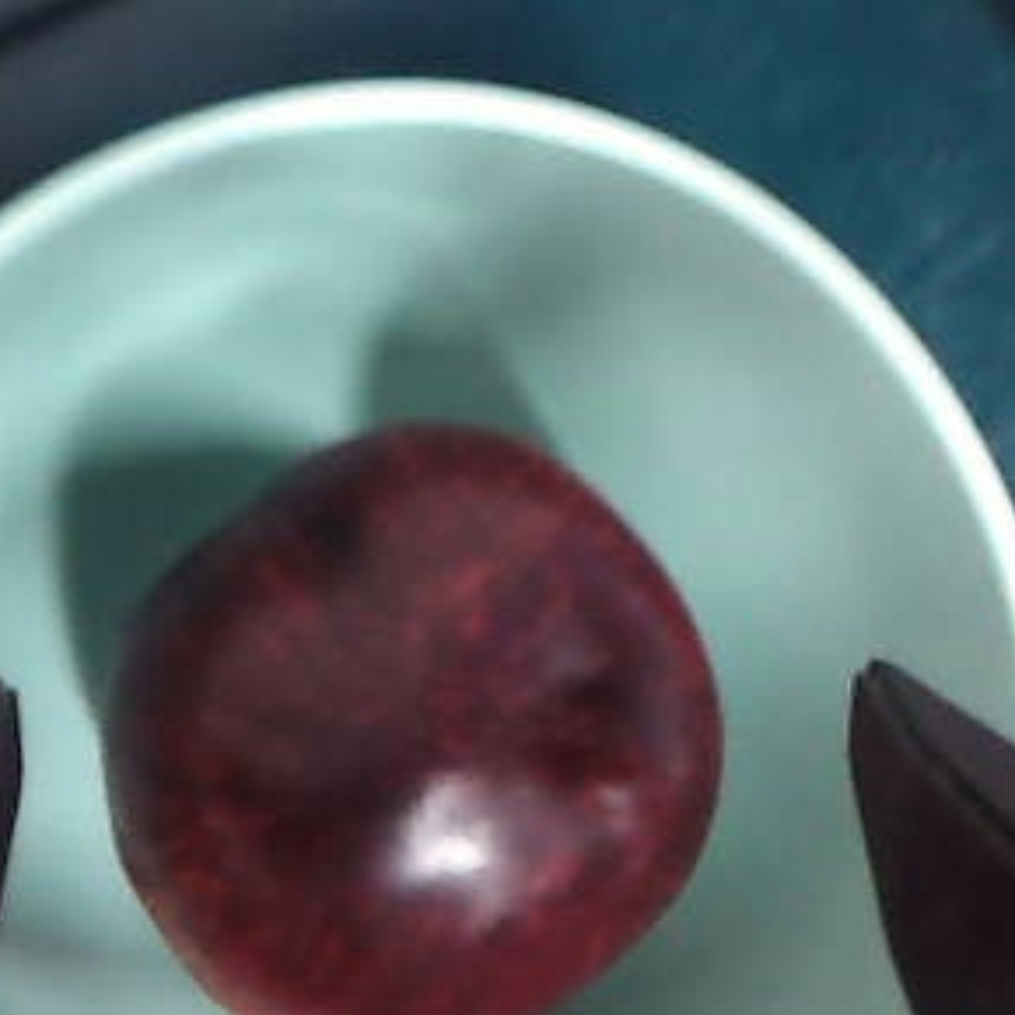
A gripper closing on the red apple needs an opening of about 5.8 centimeters.
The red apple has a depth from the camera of 13.9 centimeters.
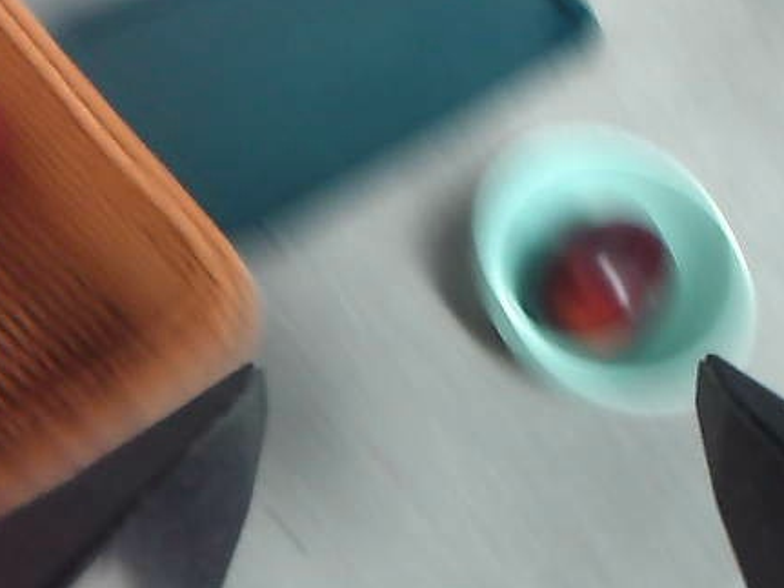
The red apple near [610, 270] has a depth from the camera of 35.1 centimeters.
